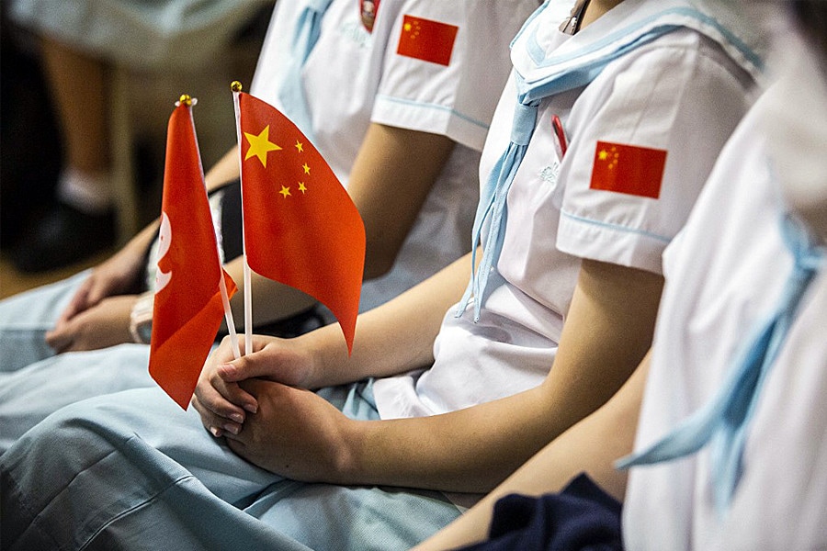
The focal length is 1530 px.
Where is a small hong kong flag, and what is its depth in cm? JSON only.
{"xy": [185, 267], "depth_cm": 129.7}
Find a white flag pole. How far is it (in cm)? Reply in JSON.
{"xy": [244, 239], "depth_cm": 133.2}
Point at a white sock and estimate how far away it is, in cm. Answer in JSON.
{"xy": [85, 190], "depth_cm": 278.2}
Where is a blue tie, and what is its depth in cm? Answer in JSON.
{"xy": [519, 148], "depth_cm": 133.6}
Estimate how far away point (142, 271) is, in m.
1.798
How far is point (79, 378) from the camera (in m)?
1.512
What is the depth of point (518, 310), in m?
1.373
